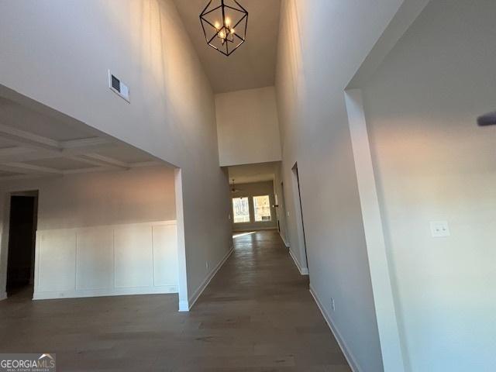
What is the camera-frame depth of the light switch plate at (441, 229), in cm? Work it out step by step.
Edge pixels: (430, 228), (449, 228)
Actual span across the line of sight: about 13.3 cm
Span in the image = 449 - 430 = 19 px
Focal length: about 220 px
Depth = focal length * actual span / span in the image = 220 * 13.3 / 19 = 154.0 cm
